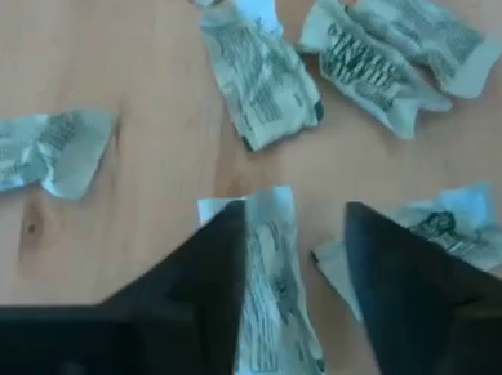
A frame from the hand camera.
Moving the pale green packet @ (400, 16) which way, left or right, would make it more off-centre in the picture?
Right
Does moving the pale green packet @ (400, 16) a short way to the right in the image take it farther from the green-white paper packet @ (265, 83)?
Yes
